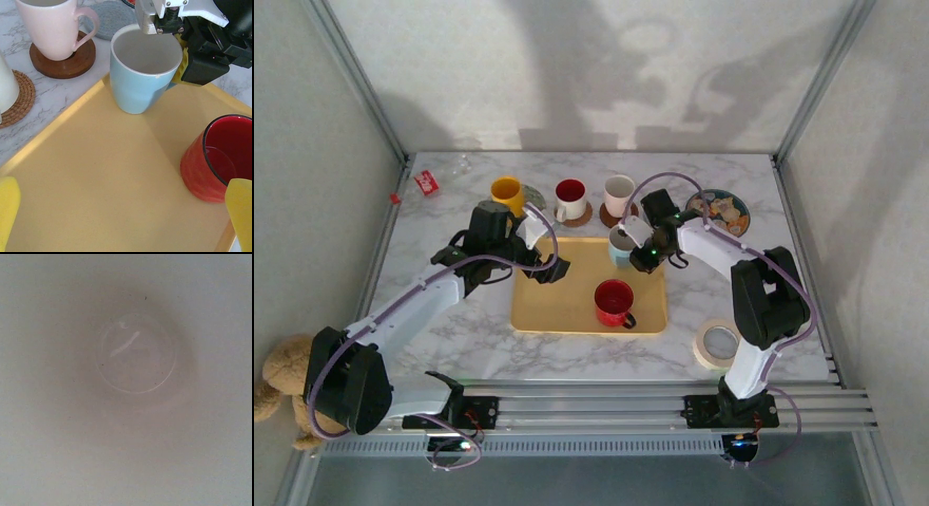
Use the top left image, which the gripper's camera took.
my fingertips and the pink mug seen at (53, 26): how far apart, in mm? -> 248 mm.
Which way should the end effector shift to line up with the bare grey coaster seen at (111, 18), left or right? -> Left.
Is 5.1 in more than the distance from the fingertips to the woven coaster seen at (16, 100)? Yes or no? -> No.
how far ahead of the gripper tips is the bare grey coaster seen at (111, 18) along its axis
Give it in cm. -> 38.3 cm.
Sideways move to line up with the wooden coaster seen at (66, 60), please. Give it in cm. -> 9.6 cm left.
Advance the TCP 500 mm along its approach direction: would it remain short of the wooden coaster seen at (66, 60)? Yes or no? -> No.
